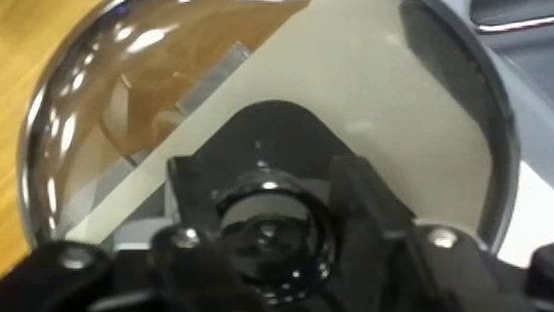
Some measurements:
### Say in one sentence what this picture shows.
A close-up view past black gripper parts shows a large, shiny, rounded object that looks like a glass lid, with a dark round piece near its middle.

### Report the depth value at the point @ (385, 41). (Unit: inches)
7.5 in.

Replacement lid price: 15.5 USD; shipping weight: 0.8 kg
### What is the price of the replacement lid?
15.5 USD

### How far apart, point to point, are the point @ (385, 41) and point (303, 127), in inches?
1.1 in.

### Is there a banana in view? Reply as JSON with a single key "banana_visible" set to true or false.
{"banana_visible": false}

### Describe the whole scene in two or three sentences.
A shiny, rounded object resembling a glass lid fills most of the view, with cream and brown areas showing on or through it. Black gripper parts with screws run along the bottom, and a dark round piece sits between them. A yellowish-brown surface is at the left, and grey and white areas are at the right.

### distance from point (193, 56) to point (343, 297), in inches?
2.7 in.

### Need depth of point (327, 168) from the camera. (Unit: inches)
7.4 in.

